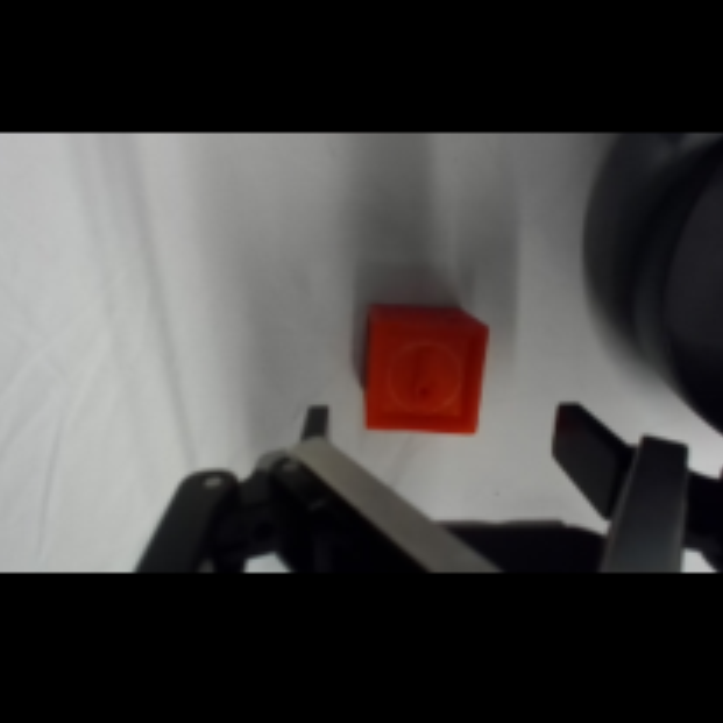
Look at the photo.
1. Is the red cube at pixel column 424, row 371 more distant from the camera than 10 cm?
Yes
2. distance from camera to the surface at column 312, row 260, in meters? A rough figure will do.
Approx. 0.24 m
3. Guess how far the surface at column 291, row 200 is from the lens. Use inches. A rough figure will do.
Approx. 9 in
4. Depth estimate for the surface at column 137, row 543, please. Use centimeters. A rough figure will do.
Approx. 28 cm
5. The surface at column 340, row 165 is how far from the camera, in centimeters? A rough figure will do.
Approx. 22 cm
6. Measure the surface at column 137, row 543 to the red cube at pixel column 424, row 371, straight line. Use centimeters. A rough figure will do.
Approx. 23 cm
